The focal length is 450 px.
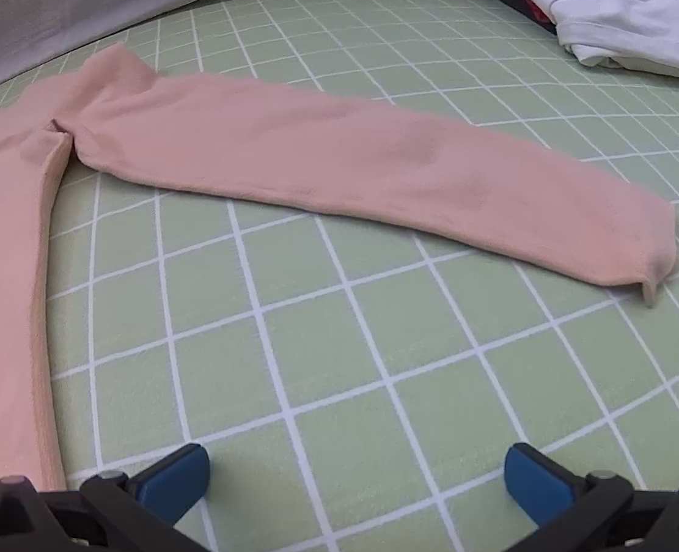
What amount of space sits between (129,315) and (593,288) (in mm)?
211

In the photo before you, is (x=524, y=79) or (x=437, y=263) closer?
(x=437, y=263)

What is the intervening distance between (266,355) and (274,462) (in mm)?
43

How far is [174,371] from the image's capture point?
0.555 ft

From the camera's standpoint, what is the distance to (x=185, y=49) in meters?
0.37

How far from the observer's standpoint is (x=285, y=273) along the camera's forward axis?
198mm

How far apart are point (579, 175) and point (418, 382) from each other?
0.542 feet

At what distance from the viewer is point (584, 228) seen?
0.21m

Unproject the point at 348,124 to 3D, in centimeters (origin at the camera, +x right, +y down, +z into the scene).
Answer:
(0.4, -9.3, 26.9)

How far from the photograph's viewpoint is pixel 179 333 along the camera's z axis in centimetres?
18.0

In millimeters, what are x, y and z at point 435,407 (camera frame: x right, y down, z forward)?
(35, 47, 157)

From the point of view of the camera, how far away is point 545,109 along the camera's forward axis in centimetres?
28.8

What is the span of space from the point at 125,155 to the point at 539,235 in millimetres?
246

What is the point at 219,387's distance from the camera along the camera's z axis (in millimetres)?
165

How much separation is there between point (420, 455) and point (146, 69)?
346mm

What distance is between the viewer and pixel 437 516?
5.19 inches

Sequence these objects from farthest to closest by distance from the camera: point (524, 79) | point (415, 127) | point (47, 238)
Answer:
point (524, 79) > point (415, 127) > point (47, 238)

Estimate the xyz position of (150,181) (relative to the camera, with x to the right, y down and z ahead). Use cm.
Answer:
(-10.5, -5.5, 23.7)

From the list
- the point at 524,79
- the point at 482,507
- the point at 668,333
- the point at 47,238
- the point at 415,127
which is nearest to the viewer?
the point at 482,507

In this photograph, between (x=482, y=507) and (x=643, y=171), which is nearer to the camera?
(x=482, y=507)

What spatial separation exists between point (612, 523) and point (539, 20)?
50.2 centimetres

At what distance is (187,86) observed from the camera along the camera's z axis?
316mm

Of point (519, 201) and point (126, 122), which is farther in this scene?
point (126, 122)
